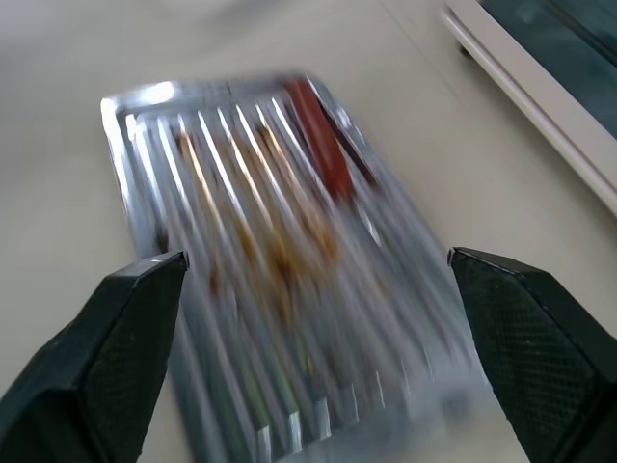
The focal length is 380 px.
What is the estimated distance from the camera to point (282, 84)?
0.257 m

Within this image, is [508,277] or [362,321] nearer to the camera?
[508,277]

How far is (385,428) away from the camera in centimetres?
16.8

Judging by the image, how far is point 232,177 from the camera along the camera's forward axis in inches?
8.50

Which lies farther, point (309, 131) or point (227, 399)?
point (309, 131)

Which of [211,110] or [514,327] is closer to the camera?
[514,327]

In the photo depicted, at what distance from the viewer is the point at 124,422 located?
0.064 m

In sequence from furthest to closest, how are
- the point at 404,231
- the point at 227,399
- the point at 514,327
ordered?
the point at 404,231 > the point at 227,399 > the point at 514,327

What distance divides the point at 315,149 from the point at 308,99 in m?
0.041

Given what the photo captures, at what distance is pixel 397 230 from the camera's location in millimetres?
221

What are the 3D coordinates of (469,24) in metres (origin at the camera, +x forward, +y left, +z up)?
(0.261, -0.117, 0.143)

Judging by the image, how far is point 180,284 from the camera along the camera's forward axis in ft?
0.323

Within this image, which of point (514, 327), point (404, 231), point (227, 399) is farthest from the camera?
point (404, 231)

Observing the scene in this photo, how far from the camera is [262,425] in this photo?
0.158m

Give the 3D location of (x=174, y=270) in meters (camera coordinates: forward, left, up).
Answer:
(0.094, 0.031, -0.010)

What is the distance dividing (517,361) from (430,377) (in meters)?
0.122

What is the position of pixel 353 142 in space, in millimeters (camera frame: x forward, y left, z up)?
(239, -33, 56)

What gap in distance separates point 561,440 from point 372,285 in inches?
5.63

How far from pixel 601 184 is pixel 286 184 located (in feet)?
0.611

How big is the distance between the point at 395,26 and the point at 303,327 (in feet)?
0.870

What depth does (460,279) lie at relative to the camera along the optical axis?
97 millimetres

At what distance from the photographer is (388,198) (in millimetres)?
228

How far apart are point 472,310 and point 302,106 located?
189mm
